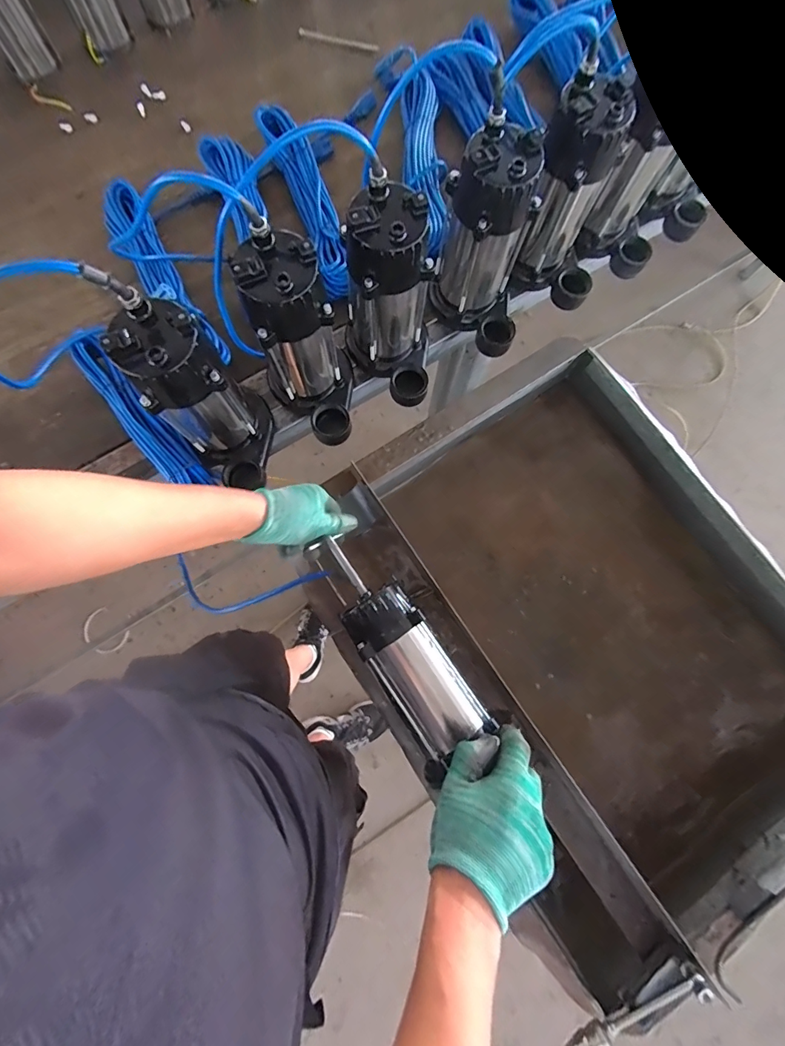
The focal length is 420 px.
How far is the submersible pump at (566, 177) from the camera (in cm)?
58.4
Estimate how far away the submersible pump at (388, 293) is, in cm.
54.3
